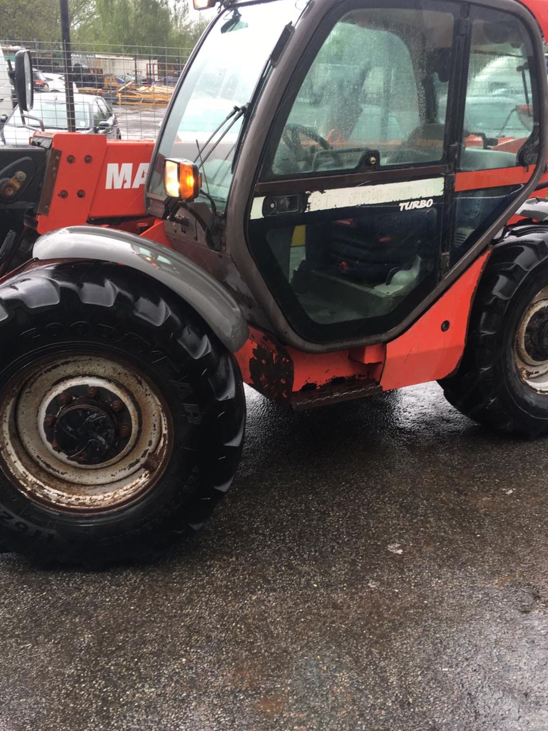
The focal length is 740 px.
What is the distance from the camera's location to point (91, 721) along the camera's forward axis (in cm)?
214

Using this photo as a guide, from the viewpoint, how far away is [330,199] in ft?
9.46

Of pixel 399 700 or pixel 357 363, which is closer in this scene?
pixel 399 700

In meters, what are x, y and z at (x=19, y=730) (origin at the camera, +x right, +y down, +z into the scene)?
(-0.71, 1.02, 2.12)

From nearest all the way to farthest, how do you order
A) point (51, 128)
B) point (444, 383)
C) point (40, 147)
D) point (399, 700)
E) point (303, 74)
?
point (399, 700)
point (303, 74)
point (40, 147)
point (444, 383)
point (51, 128)

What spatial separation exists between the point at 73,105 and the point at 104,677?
318 inches

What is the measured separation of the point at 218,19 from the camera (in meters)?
3.25

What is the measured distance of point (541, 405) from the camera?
380cm

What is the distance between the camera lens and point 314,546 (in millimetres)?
2949

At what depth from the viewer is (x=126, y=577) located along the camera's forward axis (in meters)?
2.76

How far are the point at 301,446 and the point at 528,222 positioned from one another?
167cm

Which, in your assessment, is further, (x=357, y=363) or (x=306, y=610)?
(x=357, y=363)

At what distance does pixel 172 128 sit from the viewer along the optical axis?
10.9 ft

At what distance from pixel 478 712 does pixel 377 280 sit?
1.71 m

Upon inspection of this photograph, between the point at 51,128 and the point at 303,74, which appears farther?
the point at 51,128

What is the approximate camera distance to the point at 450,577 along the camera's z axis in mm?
2766

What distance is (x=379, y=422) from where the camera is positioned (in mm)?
4072

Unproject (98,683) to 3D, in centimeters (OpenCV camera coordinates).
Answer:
(-53, 96, 227)

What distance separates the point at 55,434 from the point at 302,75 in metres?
1.59

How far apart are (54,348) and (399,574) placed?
4.98 feet

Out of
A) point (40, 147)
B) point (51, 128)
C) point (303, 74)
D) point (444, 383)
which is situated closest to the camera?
point (303, 74)

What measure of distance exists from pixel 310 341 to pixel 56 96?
7679 millimetres

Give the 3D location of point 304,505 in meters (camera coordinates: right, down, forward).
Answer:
(0.14, 0.61, 3.24)
